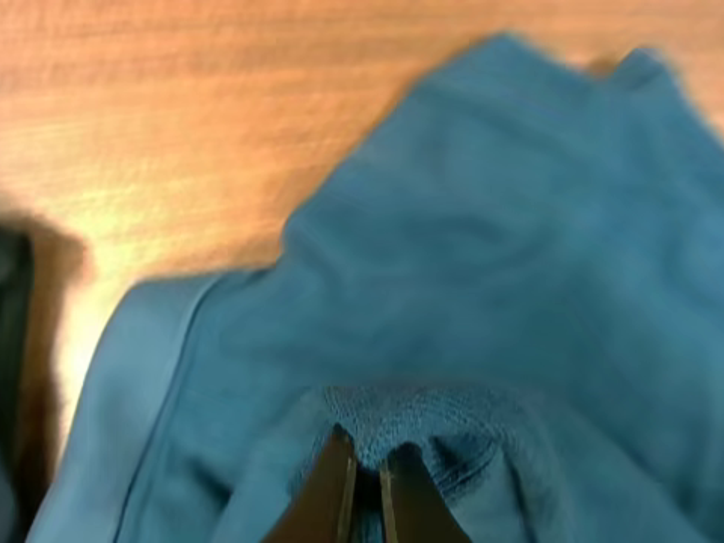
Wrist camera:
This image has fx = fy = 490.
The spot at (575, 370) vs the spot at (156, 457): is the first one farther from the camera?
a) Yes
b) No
a) Yes
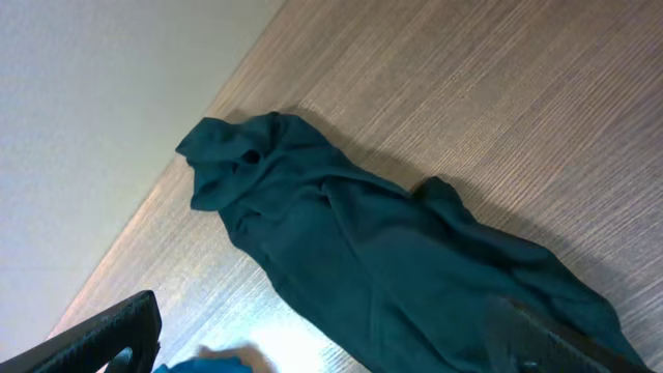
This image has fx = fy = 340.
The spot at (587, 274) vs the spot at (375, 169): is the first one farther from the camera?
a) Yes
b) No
b) No
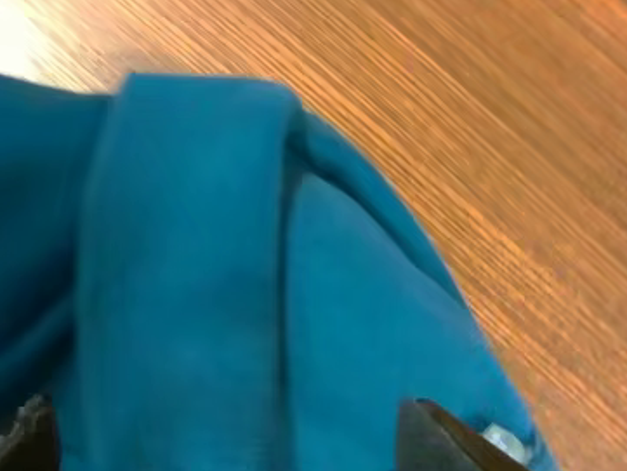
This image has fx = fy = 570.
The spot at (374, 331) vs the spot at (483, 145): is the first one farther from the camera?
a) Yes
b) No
b) No
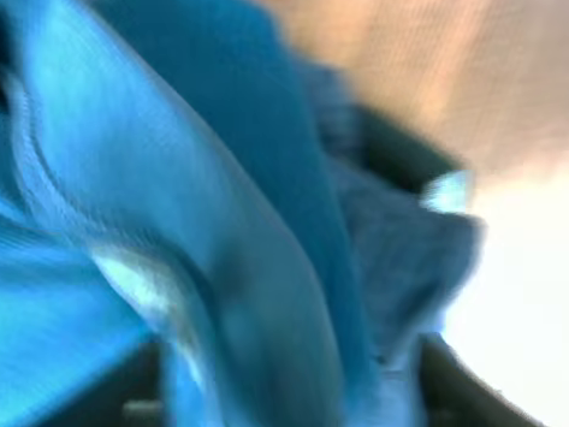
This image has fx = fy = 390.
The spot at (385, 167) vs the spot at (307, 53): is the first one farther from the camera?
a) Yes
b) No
b) No
